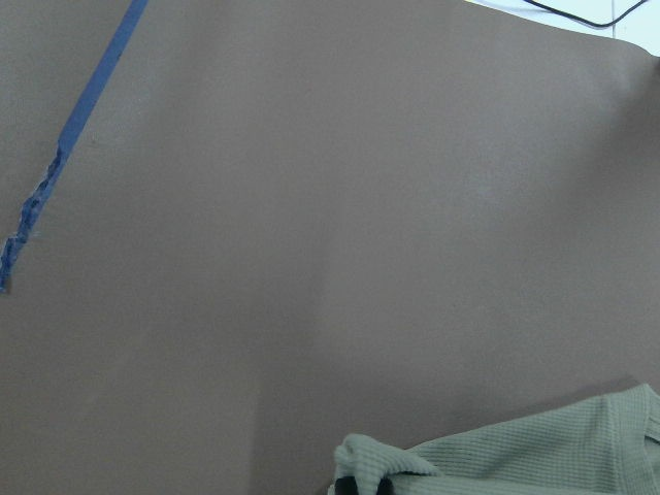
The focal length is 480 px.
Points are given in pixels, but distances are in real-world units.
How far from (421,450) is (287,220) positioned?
13.8cm

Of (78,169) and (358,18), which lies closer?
(78,169)

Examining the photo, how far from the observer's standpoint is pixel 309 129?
0.293 metres

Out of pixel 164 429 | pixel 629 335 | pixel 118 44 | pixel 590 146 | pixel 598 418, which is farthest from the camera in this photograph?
pixel 590 146

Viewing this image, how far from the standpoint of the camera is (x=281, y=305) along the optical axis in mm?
251

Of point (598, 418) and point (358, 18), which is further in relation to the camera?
point (358, 18)

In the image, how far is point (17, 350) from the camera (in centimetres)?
22.5

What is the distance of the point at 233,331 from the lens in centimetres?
24.3

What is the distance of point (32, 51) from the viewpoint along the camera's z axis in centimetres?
28.4

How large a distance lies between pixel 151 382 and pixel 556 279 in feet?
0.747

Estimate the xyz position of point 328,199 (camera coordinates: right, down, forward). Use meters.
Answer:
(-0.001, -0.029, 0.277)

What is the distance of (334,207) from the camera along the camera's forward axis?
0.905ft

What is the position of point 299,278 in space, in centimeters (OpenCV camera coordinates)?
(-1.7, 1.5, 25.8)

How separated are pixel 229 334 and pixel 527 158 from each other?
0.215 meters

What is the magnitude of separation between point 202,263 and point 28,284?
84 mm

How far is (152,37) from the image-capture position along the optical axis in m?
0.300

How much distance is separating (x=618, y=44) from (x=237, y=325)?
0.343 meters

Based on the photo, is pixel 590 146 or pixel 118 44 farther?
pixel 590 146

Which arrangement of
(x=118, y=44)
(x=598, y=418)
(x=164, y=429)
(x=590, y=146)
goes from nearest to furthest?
(x=164, y=429) → (x=598, y=418) → (x=118, y=44) → (x=590, y=146)

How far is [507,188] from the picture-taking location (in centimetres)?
29.8

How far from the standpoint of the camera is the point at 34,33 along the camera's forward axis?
0.289 m

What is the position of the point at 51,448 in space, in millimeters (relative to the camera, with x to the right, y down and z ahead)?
(-124, 88, 212)

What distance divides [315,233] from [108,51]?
171mm
